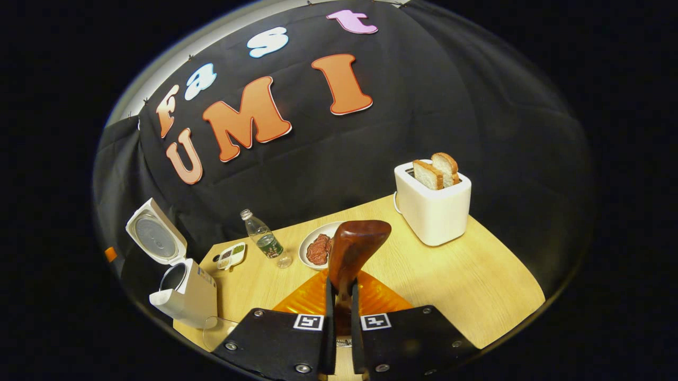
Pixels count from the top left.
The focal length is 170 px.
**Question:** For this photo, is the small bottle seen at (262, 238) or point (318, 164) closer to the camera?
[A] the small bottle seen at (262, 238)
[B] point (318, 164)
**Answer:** [A]

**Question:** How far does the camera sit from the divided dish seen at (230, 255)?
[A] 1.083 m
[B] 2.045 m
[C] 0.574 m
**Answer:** [C]

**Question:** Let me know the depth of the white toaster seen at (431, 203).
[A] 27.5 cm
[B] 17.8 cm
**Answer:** [A]

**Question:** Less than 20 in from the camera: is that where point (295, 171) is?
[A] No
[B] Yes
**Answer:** [A]

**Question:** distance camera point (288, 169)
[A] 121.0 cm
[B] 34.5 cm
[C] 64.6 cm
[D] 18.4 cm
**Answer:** [C]

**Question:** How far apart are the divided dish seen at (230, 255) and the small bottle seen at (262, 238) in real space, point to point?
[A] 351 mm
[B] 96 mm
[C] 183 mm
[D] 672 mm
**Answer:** [A]

